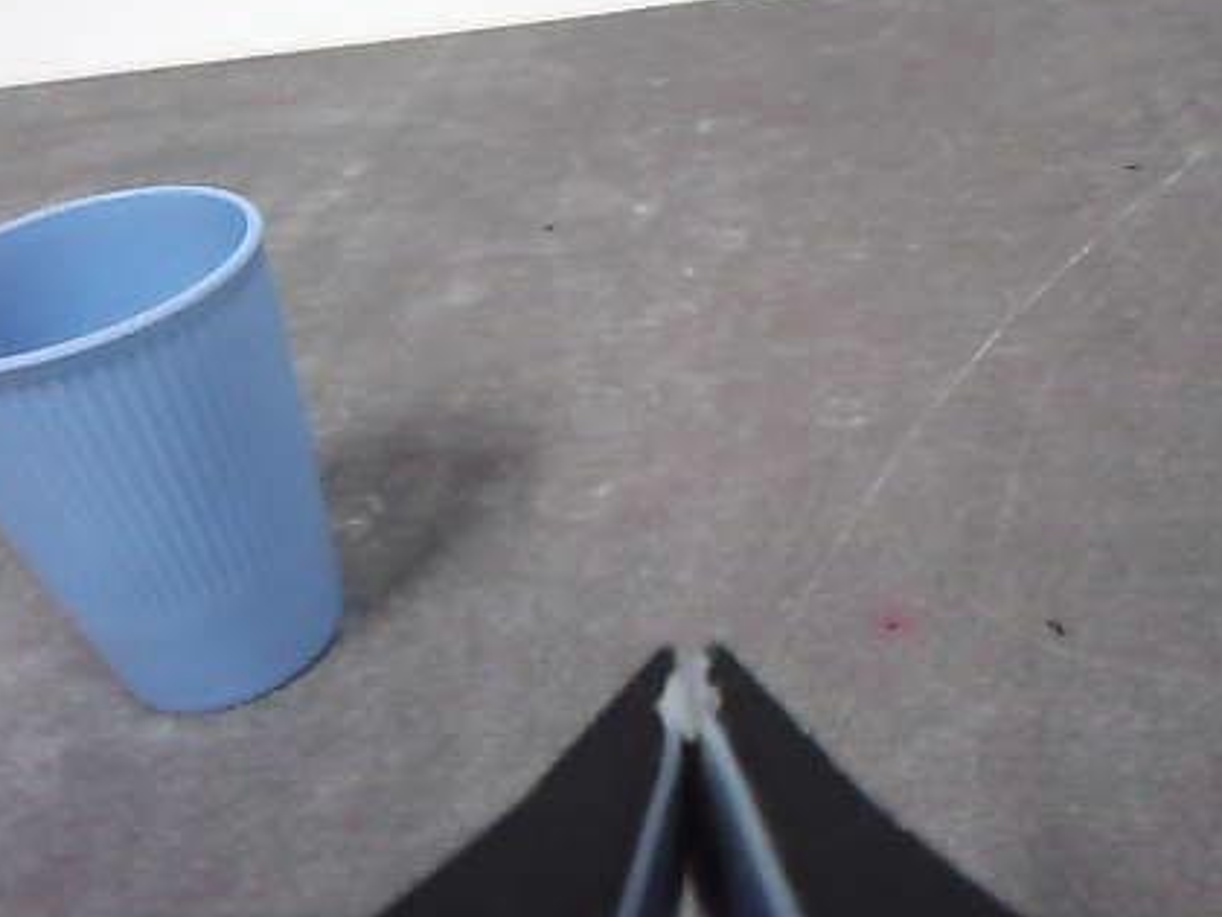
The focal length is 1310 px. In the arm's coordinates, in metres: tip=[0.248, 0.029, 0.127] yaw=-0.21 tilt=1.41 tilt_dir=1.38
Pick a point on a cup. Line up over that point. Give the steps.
Cup: at (91, 356)
Going straight down, the gripper lands: below the picture
Error right in the picture: about -0.117 m
Error up in the picture: about 0.121 m
Picture right, in the arm's axes = (cos(yaw), sin(yaw)) = (cos(-0.21), sin(-0.21)) = (0.978, -0.208)
Picture up, in the arm's axes = (-sin(yaw), cos(yaw)) = (0.208, 0.978)
Move = error right * picture right + error up * picture up = -0.117 * (0.978, -0.208) + 0.121 * (0.208, 0.978) = (-0.089, 0.143) m
Target = tip + move = (0.248, 0.029) + (-0.089, 0.143) = (0.159, 0.172) m
Distance to move = sqrt((-0.089)^2 + 0.143^2) = 0.168 m
Already lined up (within 0.02 m)? 0.168 >= 0.02, so no
